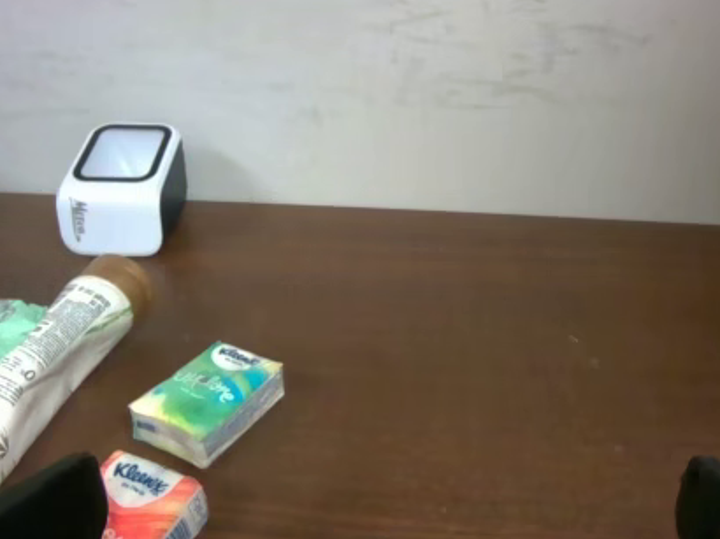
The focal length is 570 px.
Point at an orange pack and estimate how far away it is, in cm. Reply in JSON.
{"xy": [157, 499], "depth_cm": 26.3}
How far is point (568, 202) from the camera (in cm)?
62.5
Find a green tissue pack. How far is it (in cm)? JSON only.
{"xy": [192, 416], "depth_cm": 30.4}
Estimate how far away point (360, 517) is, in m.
0.285
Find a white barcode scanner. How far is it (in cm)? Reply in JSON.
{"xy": [122, 192], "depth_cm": 48.9}
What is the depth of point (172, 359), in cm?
38.9
